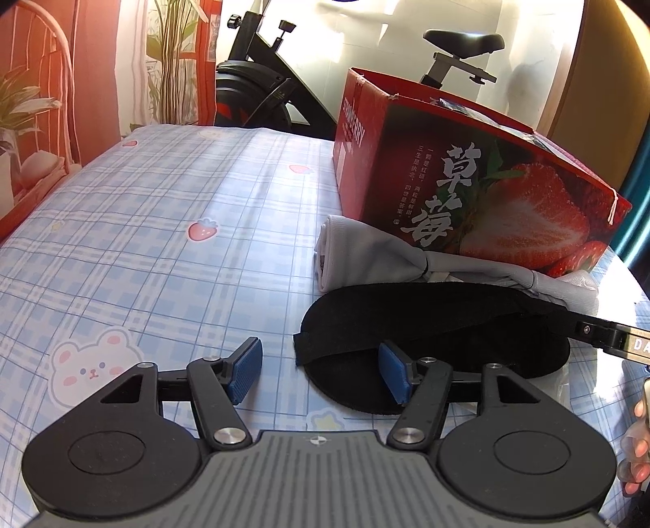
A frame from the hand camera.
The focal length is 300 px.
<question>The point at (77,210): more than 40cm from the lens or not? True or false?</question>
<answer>False.</answer>
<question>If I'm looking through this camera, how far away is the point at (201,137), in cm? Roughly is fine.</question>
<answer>39</answer>
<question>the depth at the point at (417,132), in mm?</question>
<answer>168</answer>
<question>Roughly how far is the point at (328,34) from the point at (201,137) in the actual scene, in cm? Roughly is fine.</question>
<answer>88</answer>
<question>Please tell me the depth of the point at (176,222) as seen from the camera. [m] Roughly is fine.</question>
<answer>0.24</answer>
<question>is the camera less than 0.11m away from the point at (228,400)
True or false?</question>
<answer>True.</answer>
